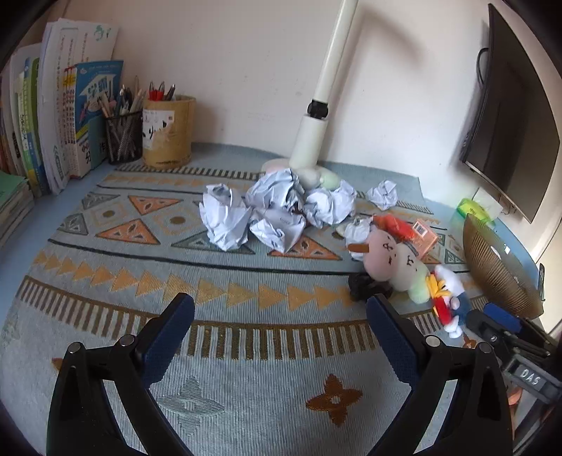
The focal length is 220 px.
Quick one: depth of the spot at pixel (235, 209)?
Around 19.2 cm
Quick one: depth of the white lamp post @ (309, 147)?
Around 35.0 cm
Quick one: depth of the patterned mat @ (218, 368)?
Around 12.4 cm
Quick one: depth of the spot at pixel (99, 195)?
Around 23.3 cm
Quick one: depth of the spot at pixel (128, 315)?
Around 13.2 cm
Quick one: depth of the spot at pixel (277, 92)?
Around 34.7 cm
